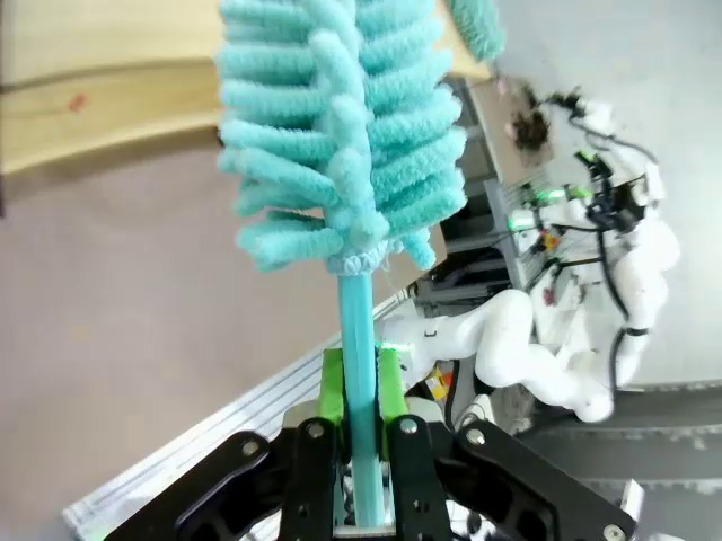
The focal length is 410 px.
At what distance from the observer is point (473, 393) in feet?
4.20

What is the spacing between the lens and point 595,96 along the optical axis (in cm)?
269.1

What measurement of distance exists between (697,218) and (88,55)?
144.72 inches

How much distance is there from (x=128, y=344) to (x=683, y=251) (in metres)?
3.69

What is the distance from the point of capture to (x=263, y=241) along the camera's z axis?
0.344 ft

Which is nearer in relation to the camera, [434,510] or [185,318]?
[434,510]

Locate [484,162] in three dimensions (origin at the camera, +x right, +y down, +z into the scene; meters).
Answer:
(1.092, -1.016, 3.450)

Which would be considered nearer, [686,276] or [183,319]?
[183,319]

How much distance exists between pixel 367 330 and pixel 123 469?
56.1cm

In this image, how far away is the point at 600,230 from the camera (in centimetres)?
69.5

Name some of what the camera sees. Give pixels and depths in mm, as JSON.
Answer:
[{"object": "teal fluffy duster", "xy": [340, 148], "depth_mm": 98}]

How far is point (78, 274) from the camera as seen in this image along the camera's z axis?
470 mm

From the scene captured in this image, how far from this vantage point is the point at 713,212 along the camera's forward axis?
2360 millimetres

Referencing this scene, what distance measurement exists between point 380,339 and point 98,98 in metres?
0.91

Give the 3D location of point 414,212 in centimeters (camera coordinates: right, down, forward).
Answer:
(1.4, -1.8, 11.1)

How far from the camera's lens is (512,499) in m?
0.09

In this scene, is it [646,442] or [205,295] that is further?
[646,442]

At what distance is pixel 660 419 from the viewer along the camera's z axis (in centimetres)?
276.4
